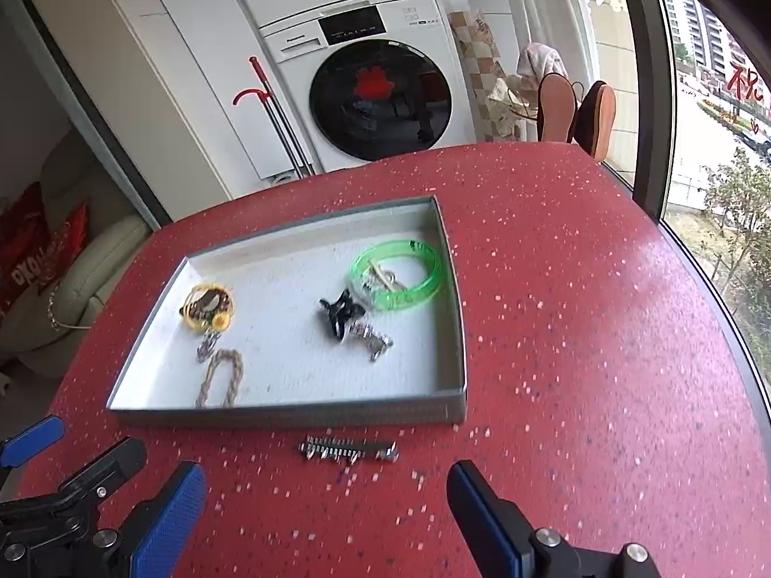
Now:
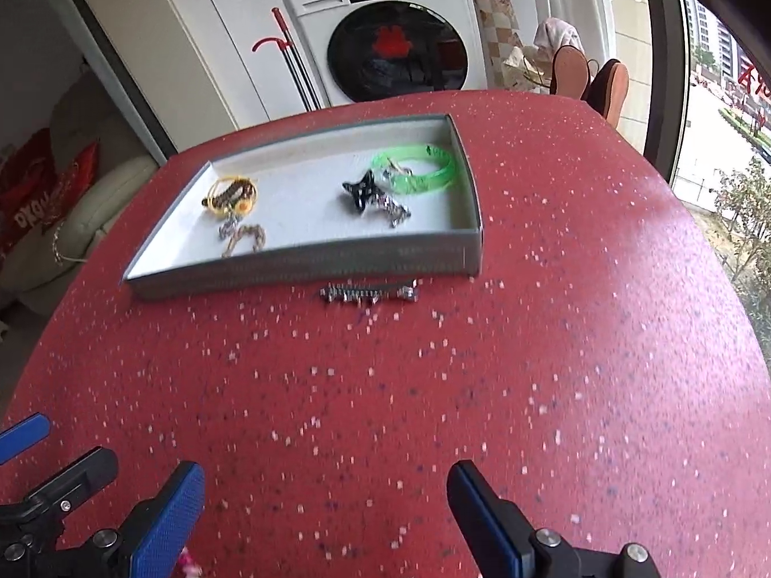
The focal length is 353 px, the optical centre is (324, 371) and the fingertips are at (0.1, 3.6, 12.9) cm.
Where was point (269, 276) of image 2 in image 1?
[249, 419]
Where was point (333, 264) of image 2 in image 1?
[309, 419]
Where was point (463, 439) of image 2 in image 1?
out of view
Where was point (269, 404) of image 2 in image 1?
[256, 563]
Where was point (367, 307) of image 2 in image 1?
[346, 466]
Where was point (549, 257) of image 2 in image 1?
[541, 388]
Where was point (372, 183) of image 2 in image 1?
[351, 302]
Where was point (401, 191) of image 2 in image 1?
[382, 307]
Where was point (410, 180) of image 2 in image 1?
[392, 295]
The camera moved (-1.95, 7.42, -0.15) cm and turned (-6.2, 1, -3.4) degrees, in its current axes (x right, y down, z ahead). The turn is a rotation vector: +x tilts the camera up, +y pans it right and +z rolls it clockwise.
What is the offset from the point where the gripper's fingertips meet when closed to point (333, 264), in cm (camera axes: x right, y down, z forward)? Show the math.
In image 1: (309, 419)
Lens distortion: small
With the camera's turn undone = (309, 419) rotated by (6.2, -1, 3.4) degrees = (301, 379)
Disparity in y = 379 - 264 = 115 px
Pixels from centre = 379 - 371 = 8 px
Depth = (focal length * move down - pixels from centre * move ahead) / disparity = (353 * 7.42 - 8 * (-0.15)) / 115 = (2619.26 - (-1.2)) / 115 = 2620.46 / 115 = 22.8 cm
Right of the camera ~ 0.6 cm
Down from the camera ~ -7.2 cm
From the fingertips = (right, down, depth) - fingertips = (0.6, -7.2, 22.8) - (0.1, 3.6, 12.9) = (0.5, -10.8, 9.9) cm
Would the fingertips close on that exact spot? no
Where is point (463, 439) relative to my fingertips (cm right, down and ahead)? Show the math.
In image 1: out of view, so can't triangulate
Depth by eye ~ 15.8 cm
Right of the camera ~ 6.7 cm
Down from the camera ~ 3.3 cm
From the fingertips = (right, down, depth) - fingertips = (6.7, 3.3, 15.8) - (0.1, 3.6, 12.9) = (6.6, -0.3, 2.9) cm
Would the fingertips close on that exact spot? no
